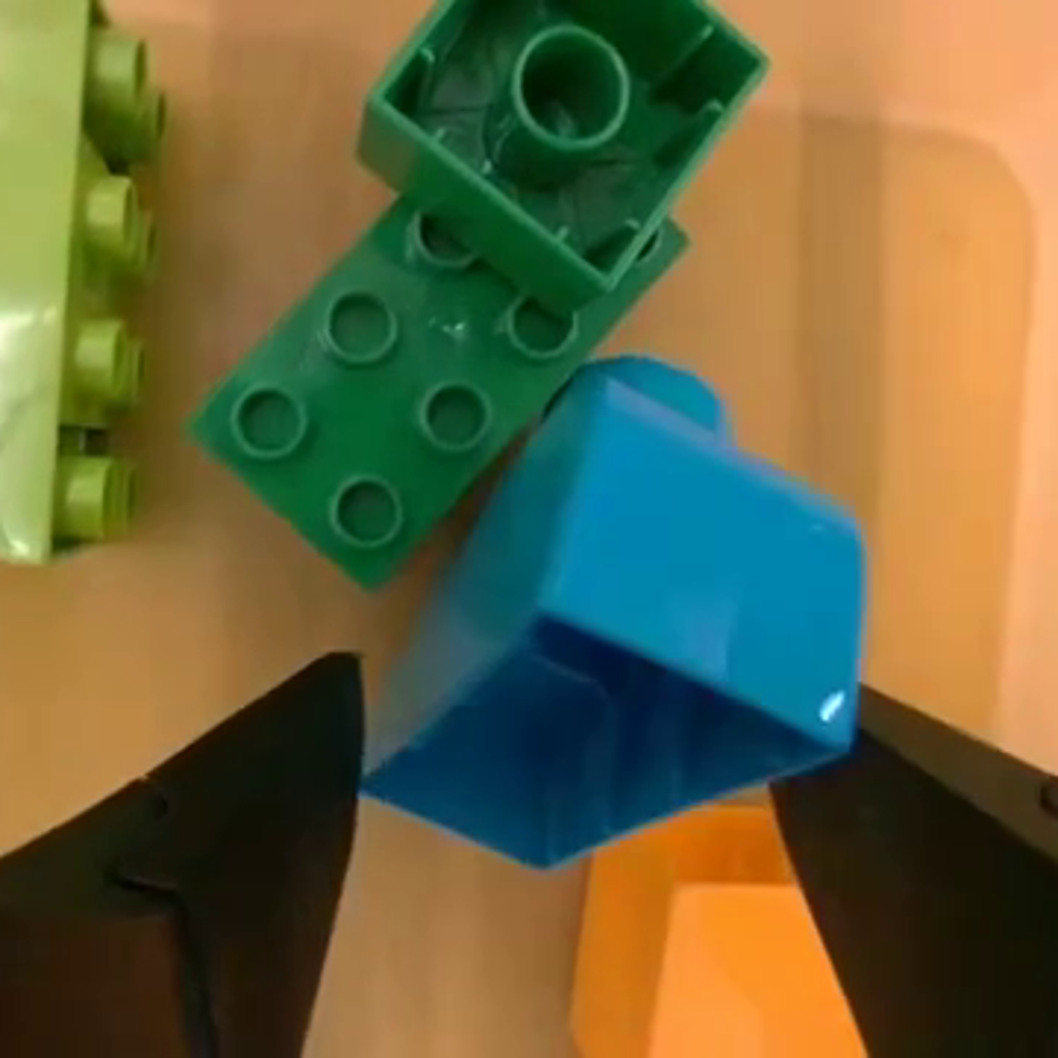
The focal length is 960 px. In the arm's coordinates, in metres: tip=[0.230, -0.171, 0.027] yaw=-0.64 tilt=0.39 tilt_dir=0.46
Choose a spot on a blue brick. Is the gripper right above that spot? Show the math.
Blue brick: pixel (624, 624)
Spot straight below the gripper: (548, 688)
Gap right in the picture ≈ -0.004 m
Gap up in the picture ≈ 0.012 m
Picture right, in the arm's axes = (cos(yaw), sin(yaw)) = (cos(-0.64), sin(-0.64)) = (0.802, -0.597)
Picture up, in the arm's axes = (-sin(yaw), cos(yaw)) = (0.597, 0.802)
Move = gap right * picture right + gap up * picture up = -0.004 * (0.802, -0.597) + 0.012 * (0.597, 0.802) = (0.004, 0.012) m
Target = tip + move = (0.230, -0.171) + (0.004, 0.012) = (0.234, -0.159) m
Distance to move = sqrt(0.004^2 + 0.012^2) = 0.013 m
Lined up (within 0.02 m)? 0.013 < 0.02, so yes
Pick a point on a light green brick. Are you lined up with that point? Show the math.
Light green brick: pixel (4, 280)
Spot straight below the gripper: (548, 688)
Gap right in the picture ≈ -0.063 m
Gap up in the picture ≈ 0.048 m
Picture right, in the arm's axes = (cos(yaw), sin(yaw)) = (cos(-0.64), sin(-0.64)) = (0.802, -0.597)
Picture up, in the arm's axes = (-sin(yaw), cos(yaw)) = (0.597, 0.802)
Move = gap right * picture right + gap up * picture up = -0.063 * (0.802, -0.597) + 0.048 * (0.597, 0.802) = (-0.022, 0.076) m
Target = tip + move = (0.230, -0.171) + (-0.022, 0.076) = (0.208, -0.095) m
Distance to move = sqrt((-0.022)^2 + 0.076^2) = 0.079 m
Lined up (within 0.02 m)? 0.079 >= 0.02, so no
